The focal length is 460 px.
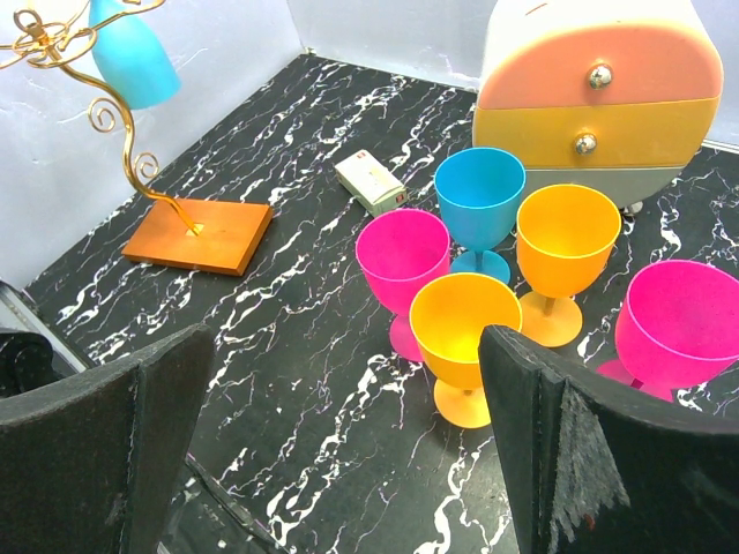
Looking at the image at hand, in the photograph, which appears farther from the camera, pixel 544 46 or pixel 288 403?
pixel 288 403

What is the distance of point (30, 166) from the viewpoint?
2.270 ft

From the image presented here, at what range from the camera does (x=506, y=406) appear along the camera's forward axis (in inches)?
4.84

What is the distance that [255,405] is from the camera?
0.522m

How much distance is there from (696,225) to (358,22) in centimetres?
67.2

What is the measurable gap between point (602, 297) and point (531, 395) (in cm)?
46.6

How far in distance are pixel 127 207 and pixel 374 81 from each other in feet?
1.650

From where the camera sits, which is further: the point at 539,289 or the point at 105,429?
the point at 539,289

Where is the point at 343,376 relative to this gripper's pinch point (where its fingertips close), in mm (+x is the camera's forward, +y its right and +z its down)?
(372, -23, 93)

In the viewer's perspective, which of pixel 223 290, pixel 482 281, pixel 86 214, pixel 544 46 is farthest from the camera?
pixel 86 214

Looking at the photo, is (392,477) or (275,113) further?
(275,113)

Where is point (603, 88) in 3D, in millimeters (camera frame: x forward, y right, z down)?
(424, 220, -182)

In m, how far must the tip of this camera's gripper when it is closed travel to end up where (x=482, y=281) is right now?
0.240

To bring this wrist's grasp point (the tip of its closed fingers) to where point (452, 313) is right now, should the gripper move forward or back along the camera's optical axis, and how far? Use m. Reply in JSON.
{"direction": "forward", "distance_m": 0.248}

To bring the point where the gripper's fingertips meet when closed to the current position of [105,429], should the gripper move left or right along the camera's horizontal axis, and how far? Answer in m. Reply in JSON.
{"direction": "left", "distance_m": 0.041}

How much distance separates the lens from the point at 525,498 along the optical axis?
0.110 meters

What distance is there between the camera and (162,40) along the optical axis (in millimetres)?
768

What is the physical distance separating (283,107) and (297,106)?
0.029m

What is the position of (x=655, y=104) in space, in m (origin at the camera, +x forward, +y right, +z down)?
(0.427, 0.271, -0.168)

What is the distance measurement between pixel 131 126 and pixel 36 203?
30.6 centimetres

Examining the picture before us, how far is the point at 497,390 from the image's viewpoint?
13.2cm

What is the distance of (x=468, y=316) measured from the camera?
1.318 feet

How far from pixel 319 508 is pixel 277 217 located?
416 mm

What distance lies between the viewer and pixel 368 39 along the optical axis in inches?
34.37

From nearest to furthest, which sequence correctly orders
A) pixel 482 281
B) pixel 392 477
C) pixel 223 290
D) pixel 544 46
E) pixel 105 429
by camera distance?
pixel 105 429 < pixel 482 281 < pixel 544 46 < pixel 392 477 < pixel 223 290

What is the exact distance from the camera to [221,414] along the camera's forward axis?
0.524 metres

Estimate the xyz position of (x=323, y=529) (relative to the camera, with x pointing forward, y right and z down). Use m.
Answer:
(0.434, -0.045, 0.239)
